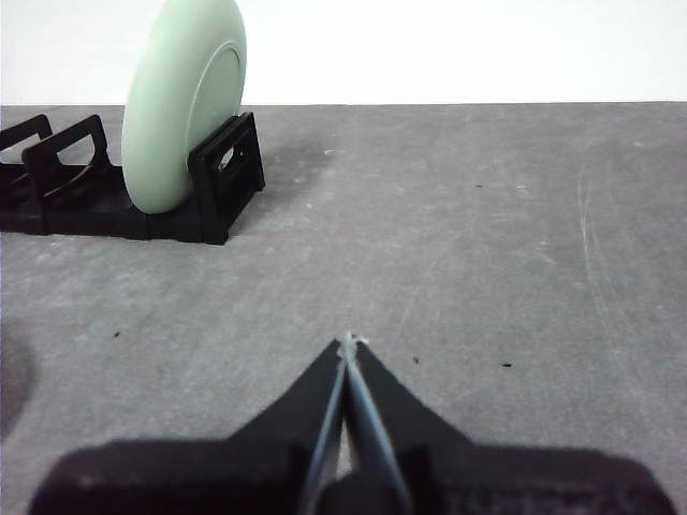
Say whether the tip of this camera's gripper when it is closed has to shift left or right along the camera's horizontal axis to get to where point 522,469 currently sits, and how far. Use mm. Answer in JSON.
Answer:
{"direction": "right", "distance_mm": 19}

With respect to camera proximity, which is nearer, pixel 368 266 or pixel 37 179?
pixel 368 266

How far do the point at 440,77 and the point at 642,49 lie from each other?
264mm

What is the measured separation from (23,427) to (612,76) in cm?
75.1

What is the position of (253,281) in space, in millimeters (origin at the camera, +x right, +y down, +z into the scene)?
(-73, 19, 361)

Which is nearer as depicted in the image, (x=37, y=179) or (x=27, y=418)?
(x=27, y=418)

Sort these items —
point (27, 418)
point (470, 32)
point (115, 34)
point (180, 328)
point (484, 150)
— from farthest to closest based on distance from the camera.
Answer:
point (115, 34) → point (470, 32) → point (484, 150) → point (180, 328) → point (27, 418)

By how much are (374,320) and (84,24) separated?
69.9 centimetres

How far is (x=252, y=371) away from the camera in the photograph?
28.5 centimetres

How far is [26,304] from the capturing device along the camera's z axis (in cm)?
34.9

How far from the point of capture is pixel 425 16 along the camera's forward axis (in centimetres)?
65.9

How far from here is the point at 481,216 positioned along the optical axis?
0.426 meters

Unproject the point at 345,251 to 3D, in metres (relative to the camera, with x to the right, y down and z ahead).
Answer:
(-0.006, -0.004, 0.390)

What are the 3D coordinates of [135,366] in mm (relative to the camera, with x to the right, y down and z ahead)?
(-131, 67, 293)

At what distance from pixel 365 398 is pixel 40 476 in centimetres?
22.1

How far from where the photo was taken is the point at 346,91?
2.381 feet

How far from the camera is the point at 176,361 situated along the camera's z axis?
0.296 metres

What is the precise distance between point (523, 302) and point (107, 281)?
0.304 metres

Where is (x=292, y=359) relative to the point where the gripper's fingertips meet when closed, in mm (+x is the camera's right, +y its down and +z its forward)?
(-36, 37, 158)

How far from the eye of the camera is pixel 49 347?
1.019 feet

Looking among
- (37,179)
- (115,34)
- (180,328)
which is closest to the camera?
(180,328)

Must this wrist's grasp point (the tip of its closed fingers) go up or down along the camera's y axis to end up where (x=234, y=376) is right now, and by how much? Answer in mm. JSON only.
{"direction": "down", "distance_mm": 44}

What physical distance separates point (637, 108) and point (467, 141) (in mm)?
260

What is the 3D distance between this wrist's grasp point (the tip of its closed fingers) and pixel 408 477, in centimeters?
6.6

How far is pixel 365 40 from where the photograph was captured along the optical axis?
68.5 centimetres

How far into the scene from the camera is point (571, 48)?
0.655 m

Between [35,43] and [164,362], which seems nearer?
[164,362]
